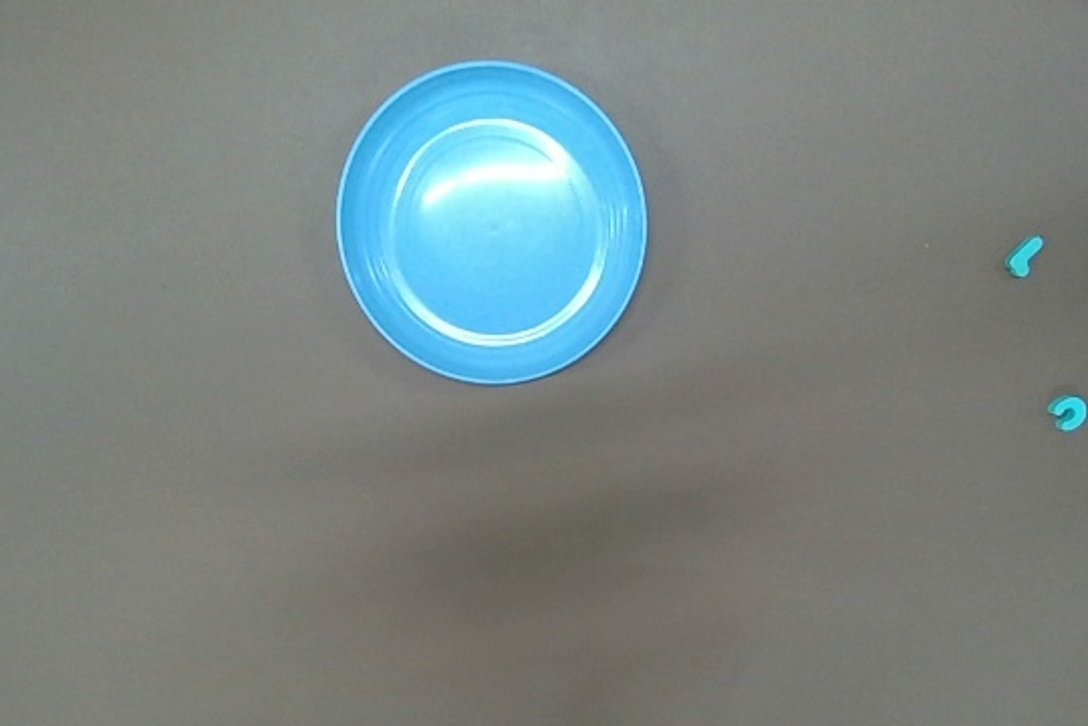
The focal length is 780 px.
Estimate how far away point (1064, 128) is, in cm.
51.1
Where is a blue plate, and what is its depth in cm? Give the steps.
Pixel: (490, 212)
Endpoints: (491, 63), (491, 384)
Size in the image = 384 - 63 = 321 px
Real size: about 19.8 cm
Depth = focal length * real size / size in the image = 780 * 19.8 / 321 = 48.1 cm
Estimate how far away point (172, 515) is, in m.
0.573
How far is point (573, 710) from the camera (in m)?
0.628
